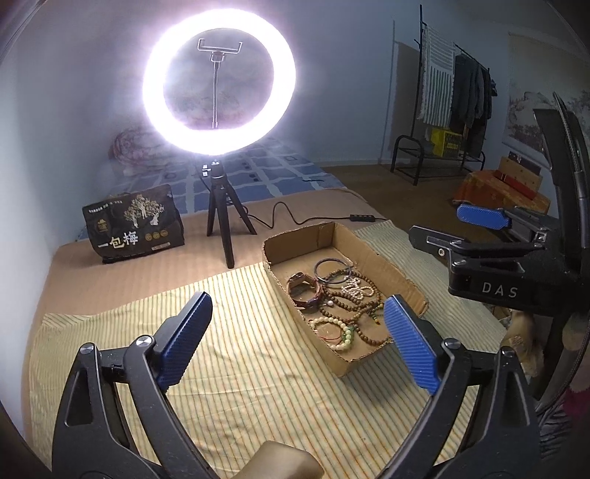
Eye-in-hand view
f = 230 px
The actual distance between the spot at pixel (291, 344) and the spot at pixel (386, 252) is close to 11.5 in.
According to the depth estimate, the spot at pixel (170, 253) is 18.2 in from the camera.
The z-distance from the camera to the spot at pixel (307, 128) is 67.3 in.
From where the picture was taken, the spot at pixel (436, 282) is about 15.9 in away.
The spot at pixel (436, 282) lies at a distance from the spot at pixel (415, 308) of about 5.5 in.
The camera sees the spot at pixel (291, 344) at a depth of 11.9 in.
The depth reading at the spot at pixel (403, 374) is 9.9 in.
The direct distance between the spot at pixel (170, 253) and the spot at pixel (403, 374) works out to 20.1 in.
